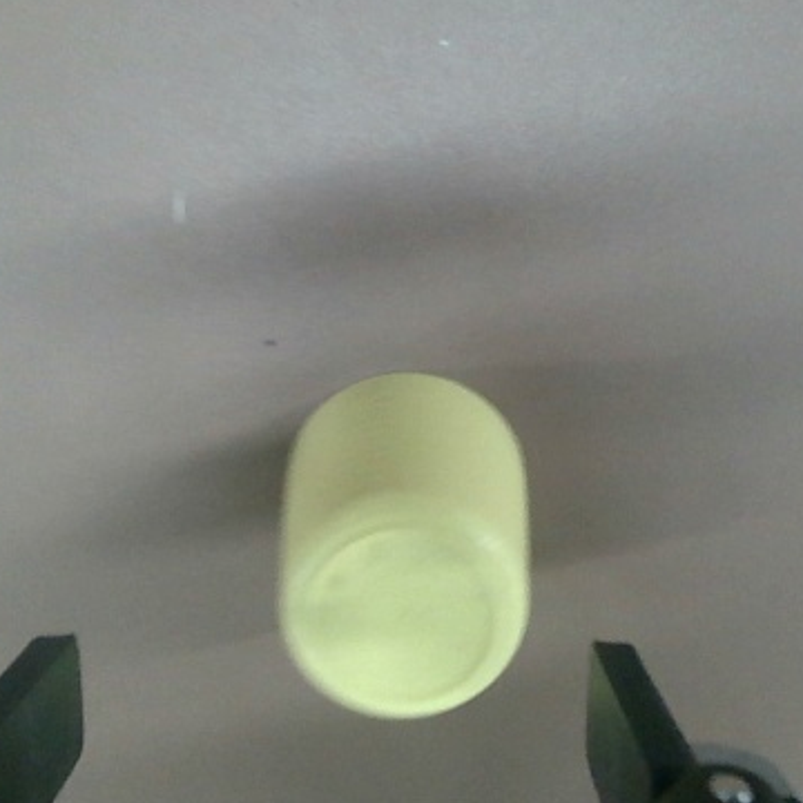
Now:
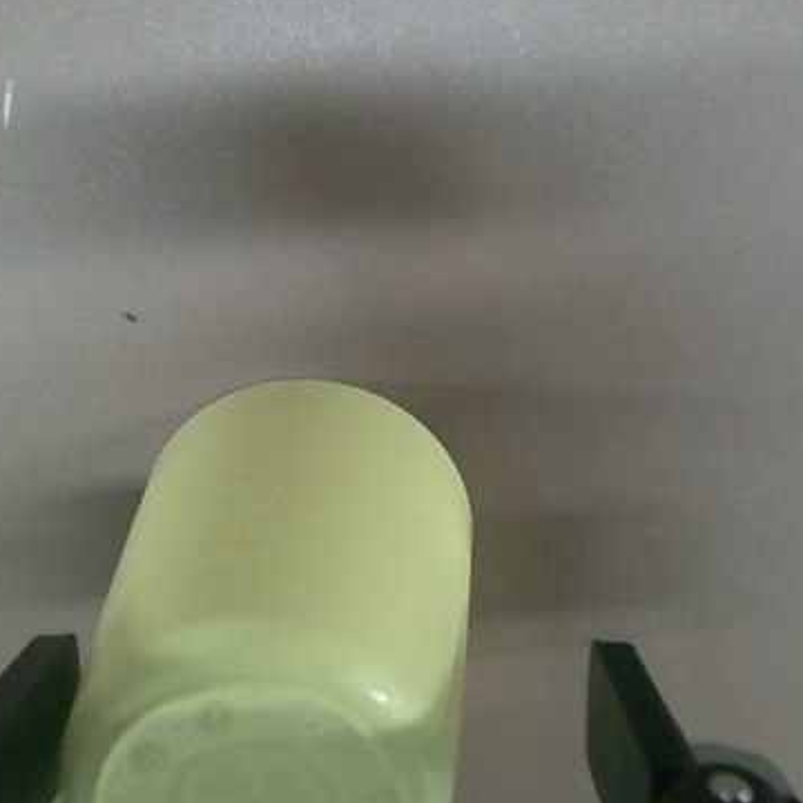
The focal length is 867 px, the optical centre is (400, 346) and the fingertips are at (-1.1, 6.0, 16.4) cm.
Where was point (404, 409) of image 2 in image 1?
[472, 390]
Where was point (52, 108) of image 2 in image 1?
[207, 207]
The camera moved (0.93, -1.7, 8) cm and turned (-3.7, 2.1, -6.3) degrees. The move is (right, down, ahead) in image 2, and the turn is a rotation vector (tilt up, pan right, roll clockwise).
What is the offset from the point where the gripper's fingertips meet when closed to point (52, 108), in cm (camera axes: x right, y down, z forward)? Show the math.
In image 1: (207, 207)
Lens distortion: small
With the camera's turn undone = (207, 207) rotated by (3.7, -2.1, 6.3) degrees = (191, 125)
Parallax in x = 191 − 52 = 139 px
Pixels from centre = 191 − 400 = -209 px
Depth = (focal length × move right − pixels from centre × move ahead) ÷ parallax = (867 × 0.93 − (-209) × 8) ÷ 139 = (806.31 − (-1672)) ÷ 139 = 2478.31 ÷ 139 = 17.8 cm
Right of the camera = (x − centre x) × depth ÷ focal length = (52 − 400) × 17.8 ÷ 867 = -7.1 cm
Down from the camera = (y − centre y) × depth ÷ focal length = (108 − 346) × 17.8 ÷ 867 = -4.9 cm
Offset = (right, down, depth) − fingertips = (-7.1, -4.9, 17.8) − (-1.1, 6.0, 16.4) = (-6.0, -10.9, 1.4) cm
Is that point where the fingertips would close? no
